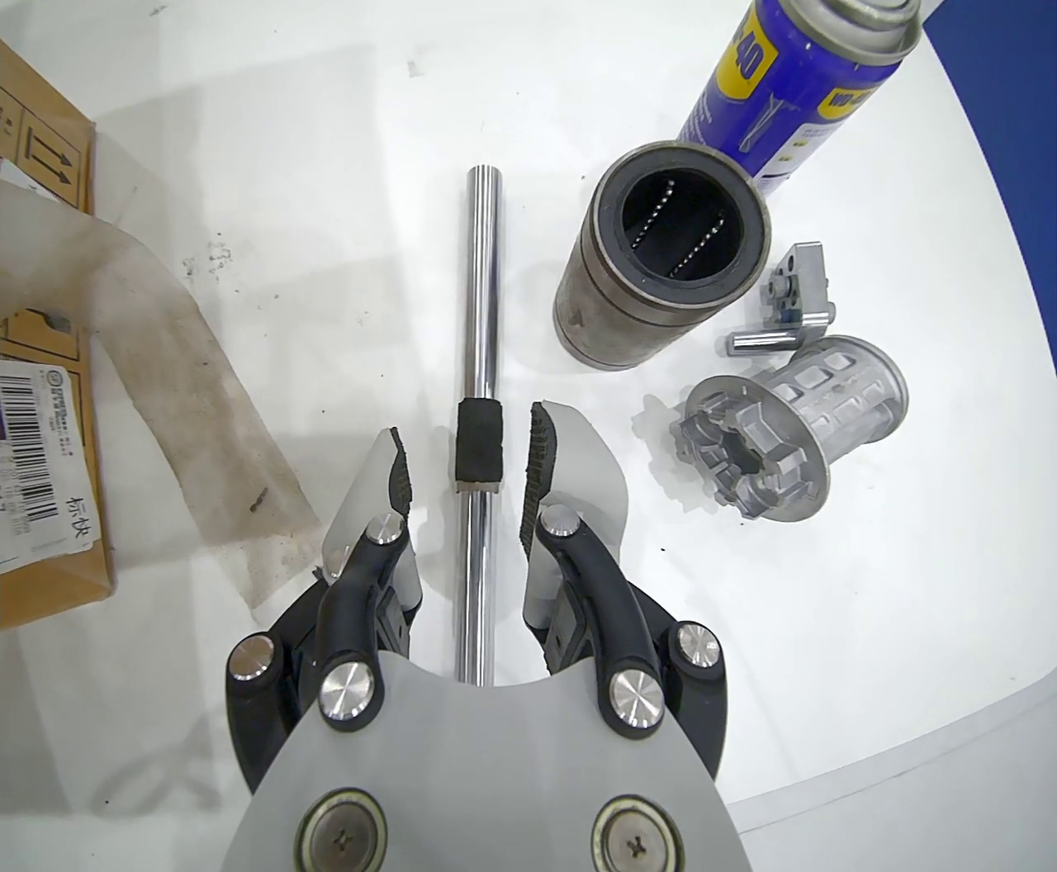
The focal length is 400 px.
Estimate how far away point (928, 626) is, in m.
0.167
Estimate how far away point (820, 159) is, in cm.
18.6
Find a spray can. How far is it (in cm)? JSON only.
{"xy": [793, 82], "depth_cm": 10.0}
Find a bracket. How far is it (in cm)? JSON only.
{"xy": [797, 296], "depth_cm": 15.6}
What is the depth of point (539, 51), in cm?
18.8
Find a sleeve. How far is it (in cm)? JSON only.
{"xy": [659, 256], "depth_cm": 14.3}
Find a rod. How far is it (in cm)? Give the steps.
Position in the image: (481, 332)
Opposite edges: (458, 424), (502, 425)
Size in the image = sqrt((502 - 458)^2 + (425 - 424)^2) = 44 px
True size ≈ 1.7 cm
Depth = focal length * true size / size in the image = 400 * 1.7 / 44 = 15.5 cm
